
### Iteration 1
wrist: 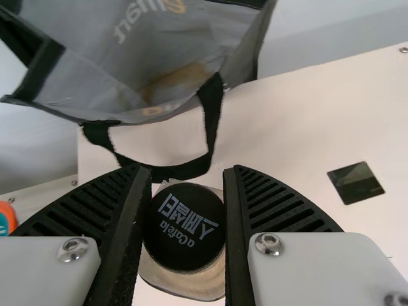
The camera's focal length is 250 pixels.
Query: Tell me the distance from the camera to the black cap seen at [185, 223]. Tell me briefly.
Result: 10.6 cm.
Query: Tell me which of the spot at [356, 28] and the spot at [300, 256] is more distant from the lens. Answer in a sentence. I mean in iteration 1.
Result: That would be the spot at [356, 28].
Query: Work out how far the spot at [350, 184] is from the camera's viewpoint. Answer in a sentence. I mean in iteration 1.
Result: The spot at [350, 184] sits about 34.9 cm away.

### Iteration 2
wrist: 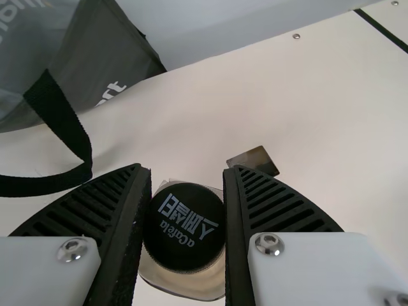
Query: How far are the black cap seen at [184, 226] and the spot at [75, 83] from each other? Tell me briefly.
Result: Best guess: 25.1 cm.
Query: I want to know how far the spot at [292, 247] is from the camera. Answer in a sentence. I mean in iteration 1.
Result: I'd say 6.8 cm.
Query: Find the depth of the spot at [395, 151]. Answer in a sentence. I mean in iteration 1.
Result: I'd say 36.6 cm.
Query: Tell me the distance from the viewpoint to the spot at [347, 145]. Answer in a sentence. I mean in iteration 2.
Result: The spot at [347, 145] sits about 37.3 cm away.
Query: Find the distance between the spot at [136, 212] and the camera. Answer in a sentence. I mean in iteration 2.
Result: I'd say 9.1 cm.
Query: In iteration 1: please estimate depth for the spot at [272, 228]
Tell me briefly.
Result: Somewhere near 8.2 cm.
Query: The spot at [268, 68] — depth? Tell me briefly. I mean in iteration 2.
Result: Looks like 44.9 cm.
